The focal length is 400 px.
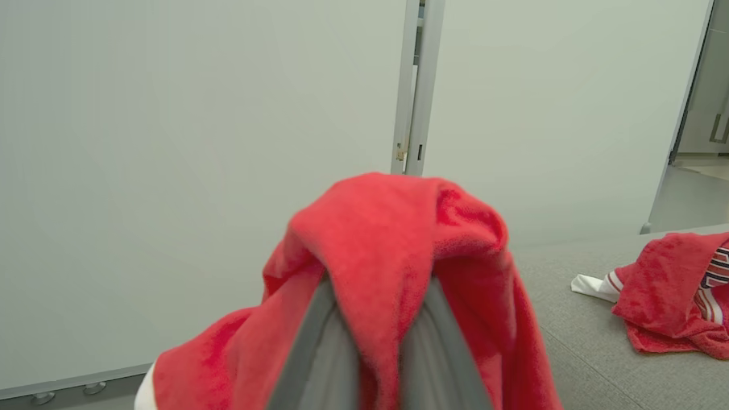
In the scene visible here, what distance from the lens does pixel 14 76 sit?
0.532 metres

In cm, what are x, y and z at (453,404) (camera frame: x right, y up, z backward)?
(1.3, -2.9, -5.8)

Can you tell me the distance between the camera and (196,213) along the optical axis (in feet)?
2.301

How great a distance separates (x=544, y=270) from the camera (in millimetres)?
637

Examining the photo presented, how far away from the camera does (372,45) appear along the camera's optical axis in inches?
29.22

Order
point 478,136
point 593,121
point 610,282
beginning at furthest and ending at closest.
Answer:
point 593,121, point 478,136, point 610,282

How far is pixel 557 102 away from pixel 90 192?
1023 millimetres

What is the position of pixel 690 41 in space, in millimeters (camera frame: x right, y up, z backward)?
(995, 498, -1152)

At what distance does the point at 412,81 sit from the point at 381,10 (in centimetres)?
15.2

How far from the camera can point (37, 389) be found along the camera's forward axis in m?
0.679

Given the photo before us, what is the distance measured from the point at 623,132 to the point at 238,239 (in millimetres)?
1107

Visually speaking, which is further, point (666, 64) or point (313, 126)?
point (666, 64)

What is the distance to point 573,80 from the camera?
3.253ft

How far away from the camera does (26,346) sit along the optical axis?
64.9 cm

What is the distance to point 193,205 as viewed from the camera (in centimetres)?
69.4

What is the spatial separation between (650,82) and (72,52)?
4.560ft

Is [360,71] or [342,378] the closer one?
[342,378]

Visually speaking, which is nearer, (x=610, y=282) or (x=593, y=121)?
(x=610, y=282)

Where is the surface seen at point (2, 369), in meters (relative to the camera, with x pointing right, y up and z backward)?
(-0.607, -0.276, -0.643)

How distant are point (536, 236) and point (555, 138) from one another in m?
0.277

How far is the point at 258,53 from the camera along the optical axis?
0.661 m

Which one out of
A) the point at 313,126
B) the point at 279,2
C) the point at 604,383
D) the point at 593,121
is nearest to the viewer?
the point at 604,383

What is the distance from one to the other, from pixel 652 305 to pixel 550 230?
27.39 inches
